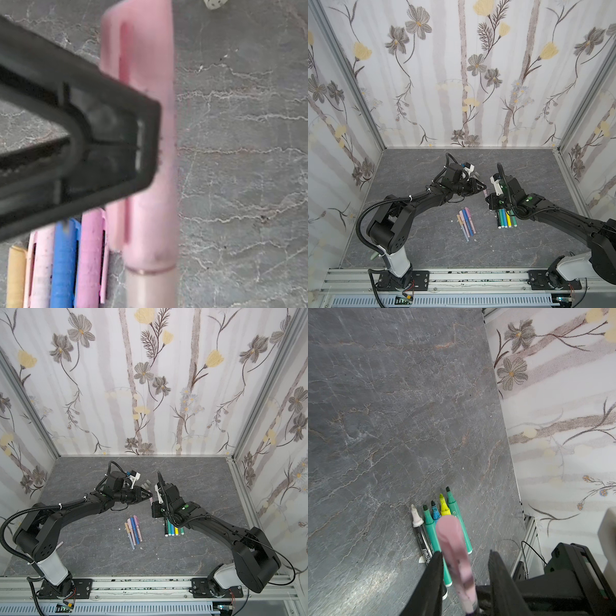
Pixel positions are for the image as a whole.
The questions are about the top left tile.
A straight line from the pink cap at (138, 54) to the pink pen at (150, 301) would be 50 millimetres long.
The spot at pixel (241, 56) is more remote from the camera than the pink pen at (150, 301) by 144 millimetres.
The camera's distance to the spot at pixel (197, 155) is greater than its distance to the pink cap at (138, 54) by 146 millimetres.
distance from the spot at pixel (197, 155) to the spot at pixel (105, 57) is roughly 147 millimetres
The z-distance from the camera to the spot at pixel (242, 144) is 221 millimetres.
